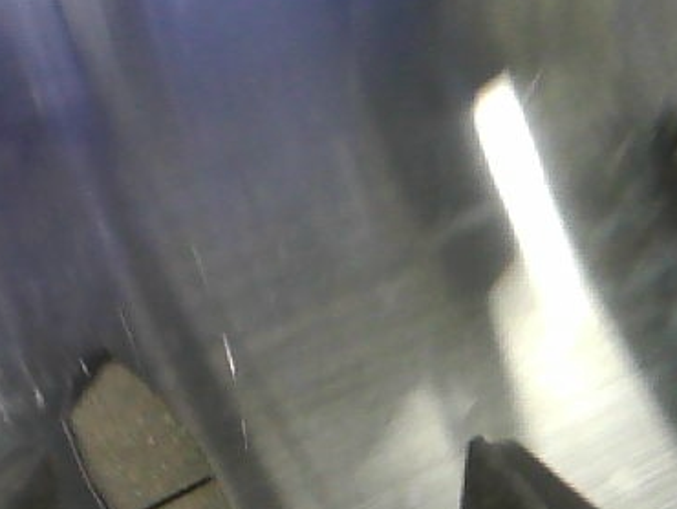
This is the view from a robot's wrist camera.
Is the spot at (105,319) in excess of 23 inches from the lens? Nope.
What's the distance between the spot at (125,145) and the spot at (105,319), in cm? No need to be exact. 7
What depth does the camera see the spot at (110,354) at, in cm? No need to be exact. 29
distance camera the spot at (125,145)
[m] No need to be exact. 0.32
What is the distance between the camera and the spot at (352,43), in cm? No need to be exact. 36
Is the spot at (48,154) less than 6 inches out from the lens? Nope.
